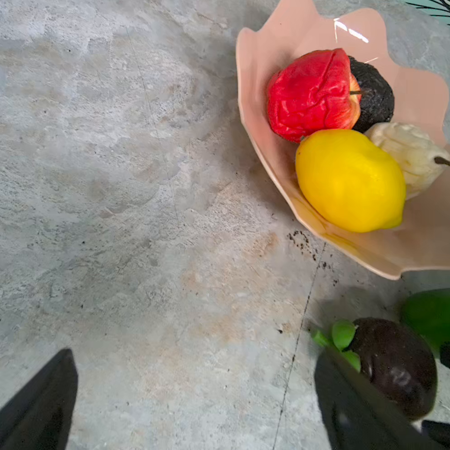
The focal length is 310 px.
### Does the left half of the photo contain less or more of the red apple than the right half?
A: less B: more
A

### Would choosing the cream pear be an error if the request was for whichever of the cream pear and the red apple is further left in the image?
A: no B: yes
B

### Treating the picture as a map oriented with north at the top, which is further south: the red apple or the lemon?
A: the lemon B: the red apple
A

